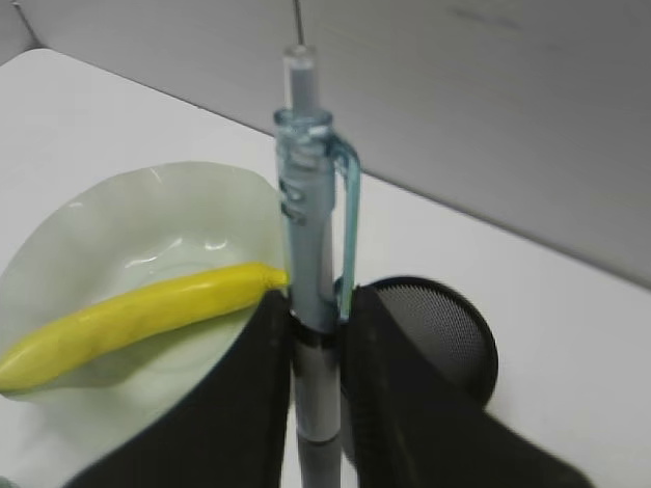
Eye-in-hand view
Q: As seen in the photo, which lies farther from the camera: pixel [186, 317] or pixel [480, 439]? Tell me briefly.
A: Pixel [186, 317] is further.
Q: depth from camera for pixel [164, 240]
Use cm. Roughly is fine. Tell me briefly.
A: Approximately 43 centimeters.
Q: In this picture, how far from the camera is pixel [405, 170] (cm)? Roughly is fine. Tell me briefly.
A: Roughly 45 centimeters from the viewpoint.
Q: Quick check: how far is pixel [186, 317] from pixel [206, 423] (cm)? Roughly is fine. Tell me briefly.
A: Roughly 30 centimeters.
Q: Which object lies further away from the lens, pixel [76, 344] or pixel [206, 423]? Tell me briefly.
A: Pixel [76, 344] is further.
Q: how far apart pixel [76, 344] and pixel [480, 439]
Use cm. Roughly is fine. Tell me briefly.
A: That's roughly 32 centimeters.
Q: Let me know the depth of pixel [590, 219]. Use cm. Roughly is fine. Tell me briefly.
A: It's roughly 37 centimeters from the lens.
